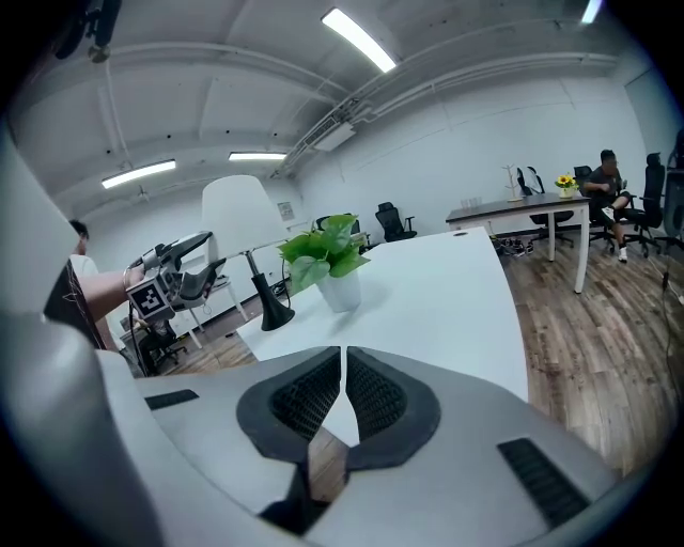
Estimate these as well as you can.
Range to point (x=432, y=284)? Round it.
33cm
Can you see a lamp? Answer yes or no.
yes
